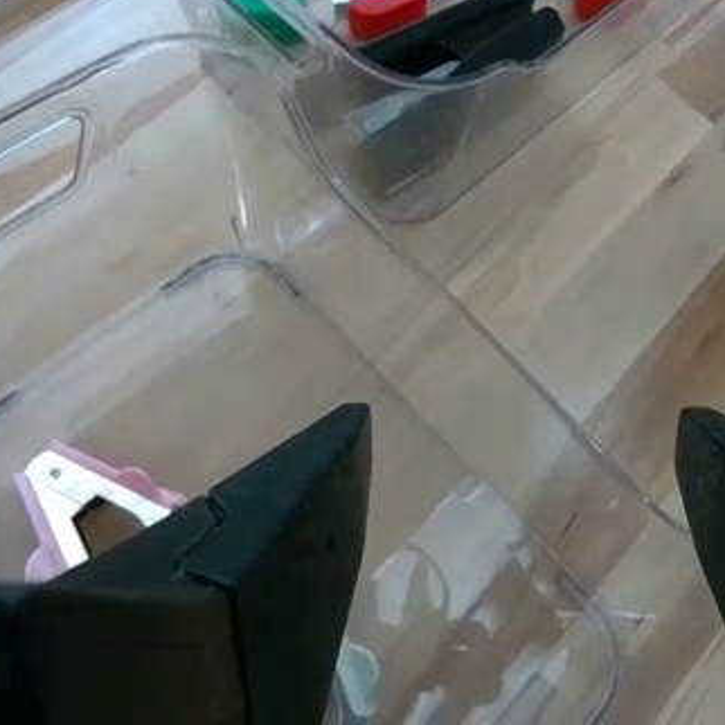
With depth held fixed, what translation aligns the gripper with the pink staple remover in cm? Roughly is fine.
Shift 15cm to the left and 8cm down.

What is the distance between the camera and the pink staple remover in cm? Roughly is fine.
Somewhere near 25cm.

